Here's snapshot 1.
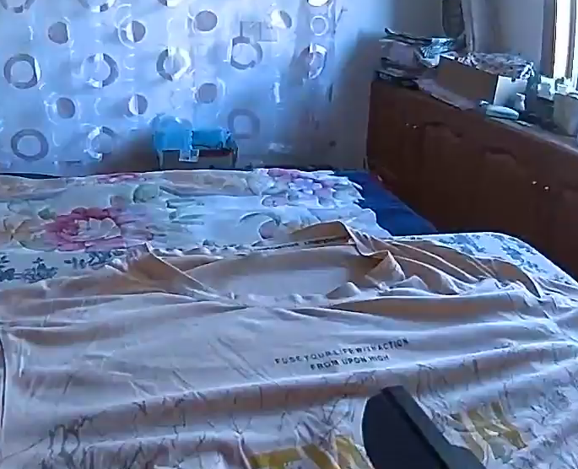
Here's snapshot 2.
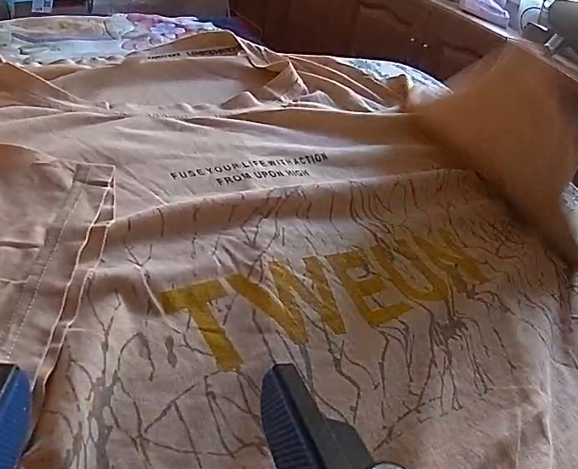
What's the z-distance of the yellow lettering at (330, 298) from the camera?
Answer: Approx. 0.23 m
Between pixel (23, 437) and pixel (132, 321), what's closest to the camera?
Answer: Pixel (23, 437)
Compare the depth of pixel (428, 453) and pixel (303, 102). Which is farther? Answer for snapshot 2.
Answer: Pixel (303, 102)
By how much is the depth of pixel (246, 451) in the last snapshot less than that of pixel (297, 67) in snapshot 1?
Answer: 2.08 m
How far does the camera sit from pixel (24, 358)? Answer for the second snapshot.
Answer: Approx. 0.16 m
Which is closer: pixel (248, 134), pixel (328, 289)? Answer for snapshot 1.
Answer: Pixel (328, 289)
